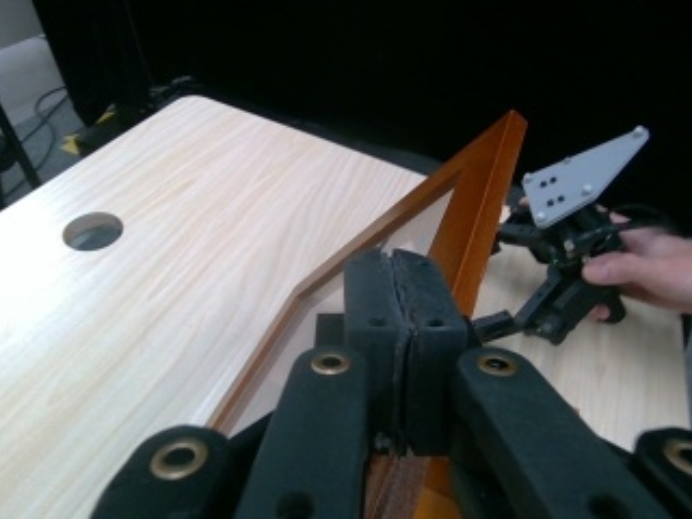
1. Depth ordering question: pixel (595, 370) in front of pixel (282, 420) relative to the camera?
No
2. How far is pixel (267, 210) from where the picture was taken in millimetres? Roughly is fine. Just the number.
471
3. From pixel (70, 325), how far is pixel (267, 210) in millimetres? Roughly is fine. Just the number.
202
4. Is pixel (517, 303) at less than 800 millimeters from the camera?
Yes
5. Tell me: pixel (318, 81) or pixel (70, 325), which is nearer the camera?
pixel (70, 325)
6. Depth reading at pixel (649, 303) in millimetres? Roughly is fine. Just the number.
411
